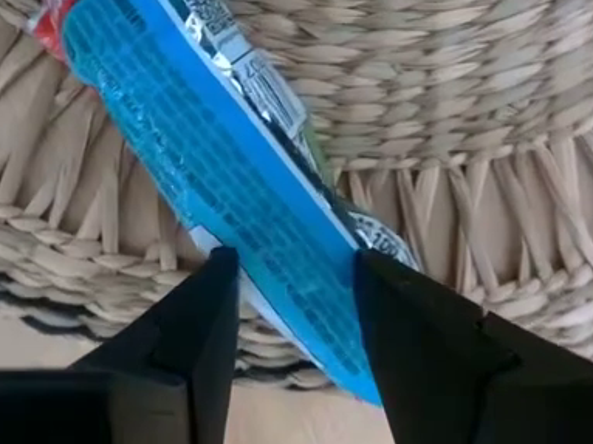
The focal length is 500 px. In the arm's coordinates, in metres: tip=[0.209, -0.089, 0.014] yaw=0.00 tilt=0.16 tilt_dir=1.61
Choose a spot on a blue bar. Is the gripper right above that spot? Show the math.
Blue bar: pixel (215, 166)
Going straight down, the gripper lands at: (298, 266)
Error right in the picture: about -0.017 m
Error up in the picture: about 0.023 m
Picture right, in the arm's axes = (cos(yaw), sin(yaw)) = (cos(0.00), sin(0.00)) = (1.000, 0.000)
Picture up, in the arm's axes = (-sin(yaw), cos(yaw)) = (0.000, 1.000)
Move = error right * picture right + error up * picture up = -0.017 * (1.000, 0.000) + 0.023 * (0.000, 1.000) = (-0.017, 0.023) m
New position = tip + move = (0.209, -0.089) + (-0.017, 0.023) = (0.192, -0.066) m
Distance to move = sqrt((-0.017)^2 + 0.023^2) = 0.029 m
Lined up (within 0.02 m)? 0.029 >= 0.02, so no
